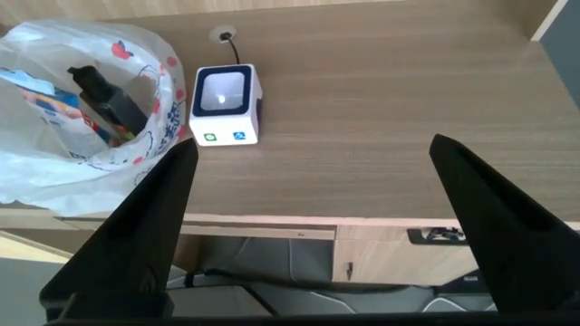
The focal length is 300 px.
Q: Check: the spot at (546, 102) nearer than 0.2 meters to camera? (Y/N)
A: N
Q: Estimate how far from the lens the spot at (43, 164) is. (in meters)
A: 0.332 meters from the camera.
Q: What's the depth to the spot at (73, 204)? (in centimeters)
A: Close to 38.2 centimeters.
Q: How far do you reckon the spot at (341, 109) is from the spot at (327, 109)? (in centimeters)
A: ~2.2 centimeters
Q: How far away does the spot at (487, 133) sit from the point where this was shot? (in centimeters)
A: Its depth is about 43.6 centimeters.
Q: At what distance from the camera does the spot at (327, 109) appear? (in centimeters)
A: I'd say 48.7 centimeters.
